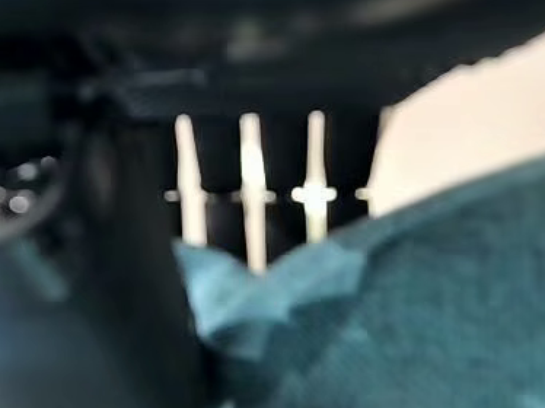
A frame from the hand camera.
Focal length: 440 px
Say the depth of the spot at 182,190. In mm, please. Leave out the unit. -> 148
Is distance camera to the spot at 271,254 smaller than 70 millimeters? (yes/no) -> no
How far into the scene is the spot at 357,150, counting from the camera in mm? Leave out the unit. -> 129
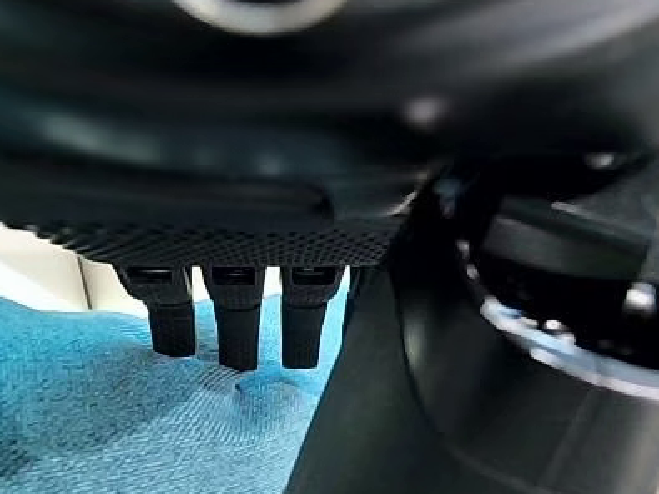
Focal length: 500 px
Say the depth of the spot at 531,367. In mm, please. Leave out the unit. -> 62
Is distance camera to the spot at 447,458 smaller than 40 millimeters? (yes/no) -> no
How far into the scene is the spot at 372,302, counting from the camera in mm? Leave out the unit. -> 76
